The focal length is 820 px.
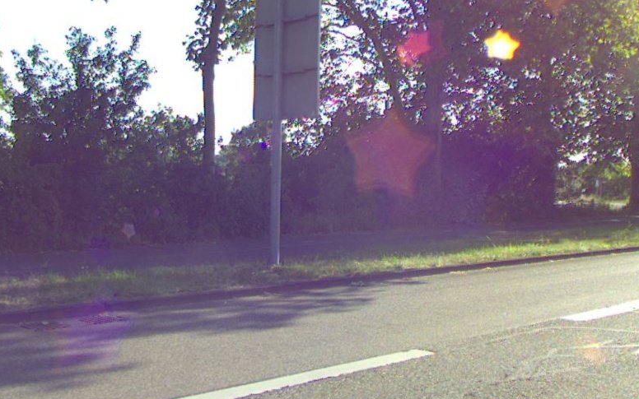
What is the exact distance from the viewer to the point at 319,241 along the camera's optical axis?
62.0 feet

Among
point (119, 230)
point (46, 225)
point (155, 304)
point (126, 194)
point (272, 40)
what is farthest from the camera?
point (126, 194)

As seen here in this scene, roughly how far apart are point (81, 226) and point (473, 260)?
301 inches

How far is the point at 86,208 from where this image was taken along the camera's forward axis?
54.2 ft

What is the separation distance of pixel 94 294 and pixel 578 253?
40.0 feet

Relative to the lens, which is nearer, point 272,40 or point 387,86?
point 272,40

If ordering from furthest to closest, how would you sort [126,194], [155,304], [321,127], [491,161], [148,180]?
[491,161] > [321,127] > [148,180] > [126,194] > [155,304]

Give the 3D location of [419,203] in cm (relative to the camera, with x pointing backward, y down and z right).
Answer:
(-2760, 12, 316)

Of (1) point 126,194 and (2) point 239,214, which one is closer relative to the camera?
(1) point 126,194

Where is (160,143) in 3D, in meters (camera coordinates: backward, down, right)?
(-20.32, -1.36, -4.02)

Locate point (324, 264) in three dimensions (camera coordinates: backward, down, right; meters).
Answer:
(-13.30, 1.01, 0.05)

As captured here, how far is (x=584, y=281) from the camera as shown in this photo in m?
13.3

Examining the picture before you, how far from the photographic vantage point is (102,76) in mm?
20143

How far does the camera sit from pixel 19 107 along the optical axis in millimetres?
18897

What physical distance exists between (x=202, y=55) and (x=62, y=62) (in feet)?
11.6

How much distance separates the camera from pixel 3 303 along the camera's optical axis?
28.1 ft

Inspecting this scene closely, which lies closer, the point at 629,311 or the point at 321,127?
the point at 629,311

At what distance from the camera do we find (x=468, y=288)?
1211cm

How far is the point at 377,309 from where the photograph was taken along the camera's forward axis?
387 inches

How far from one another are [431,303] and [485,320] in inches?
48.1

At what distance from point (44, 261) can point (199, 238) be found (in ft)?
17.6

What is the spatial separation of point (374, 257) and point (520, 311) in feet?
15.2

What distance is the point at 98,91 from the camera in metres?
19.5
